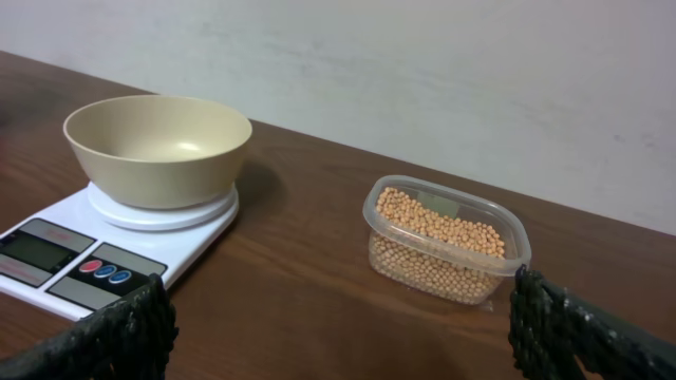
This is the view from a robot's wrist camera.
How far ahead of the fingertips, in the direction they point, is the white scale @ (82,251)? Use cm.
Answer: approximately 16.7 centimeters
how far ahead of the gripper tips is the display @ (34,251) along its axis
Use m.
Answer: approximately 0.161 meters
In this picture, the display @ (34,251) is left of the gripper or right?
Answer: left
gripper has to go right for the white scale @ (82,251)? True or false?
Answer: false
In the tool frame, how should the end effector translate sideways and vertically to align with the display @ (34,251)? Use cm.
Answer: left: 25.0 centimeters, then down: 9.4 centimeters
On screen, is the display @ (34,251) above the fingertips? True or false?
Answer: true
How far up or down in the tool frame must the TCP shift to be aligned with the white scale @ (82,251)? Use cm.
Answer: down: 9.8 centimeters
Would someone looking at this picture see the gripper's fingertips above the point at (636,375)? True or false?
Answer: true
